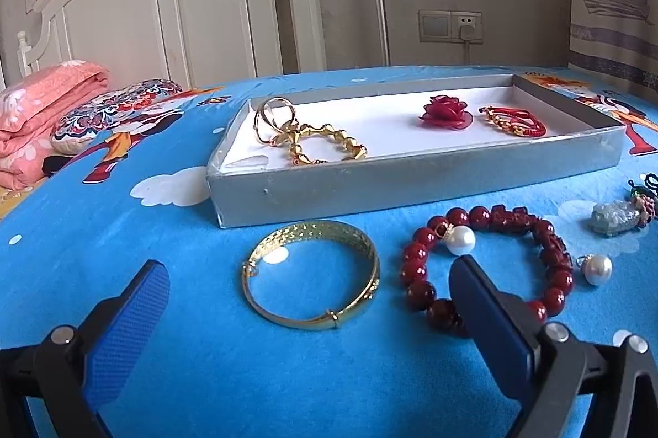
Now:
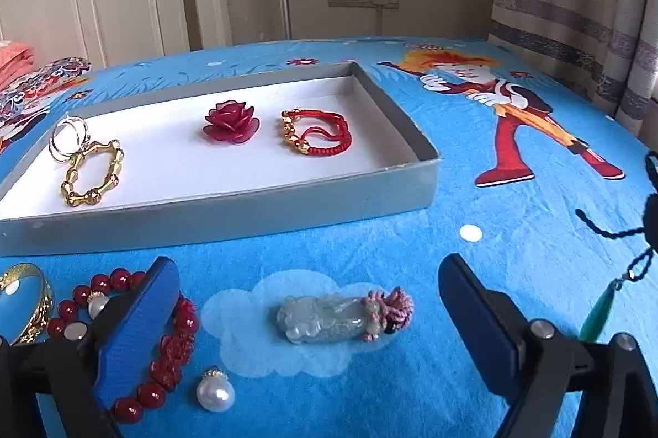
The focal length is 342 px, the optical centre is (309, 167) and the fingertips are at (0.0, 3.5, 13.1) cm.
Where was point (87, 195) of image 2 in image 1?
[349, 160]
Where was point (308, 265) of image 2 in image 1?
[577, 197]
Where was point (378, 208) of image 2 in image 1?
[594, 163]
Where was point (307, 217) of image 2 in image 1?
[558, 169]
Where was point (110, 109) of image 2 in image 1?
[307, 100]
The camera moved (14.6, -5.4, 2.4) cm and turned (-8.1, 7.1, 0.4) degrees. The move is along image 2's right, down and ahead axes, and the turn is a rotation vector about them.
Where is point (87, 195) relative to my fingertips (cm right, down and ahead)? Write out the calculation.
In image 1: (349, 160)
Lens distortion: too large to triangulate
Depth by eye ≈ 19.5 cm
Right of the camera ≈ -15.0 cm
Down from the camera ≈ 1.9 cm
Offset = (right, down, depth) - fingertips = (-15.0, 1.9, 19.5) - (0.0, 3.5, 13.1) = (-15.0, -1.6, 6.4) cm
Between the fingers? no
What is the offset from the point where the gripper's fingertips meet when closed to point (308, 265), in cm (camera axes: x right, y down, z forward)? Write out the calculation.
In image 1: (577, 197)
Lens distortion: too large to triangulate
Depth by eye ≈ 15.8 cm
Right of the camera = (x - centre x) × depth / focal length = (308 - 309) × 15.8 / 342 = 0.0 cm
Down from the camera = (y - centre y) × depth / focal length = (265 - 167) × 15.8 / 342 = 4.5 cm
Offset = (right, down, depth) - fingertips = (0.0, 4.5, 15.8) - (0.0, 3.5, 13.1) = (0.0, 1.0, 2.7) cm
Between the fingers? no
